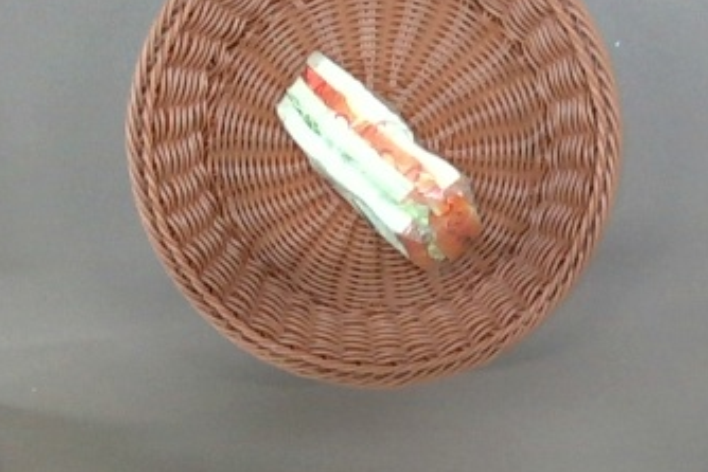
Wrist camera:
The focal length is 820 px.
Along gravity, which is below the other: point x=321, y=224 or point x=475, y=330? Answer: point x=321, y=224
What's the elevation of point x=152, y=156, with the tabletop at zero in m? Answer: about 0.055 m
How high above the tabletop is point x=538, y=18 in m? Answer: about 0.037 m
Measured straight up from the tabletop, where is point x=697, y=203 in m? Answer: about 0.000 m
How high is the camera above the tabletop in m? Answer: about 0.549 m
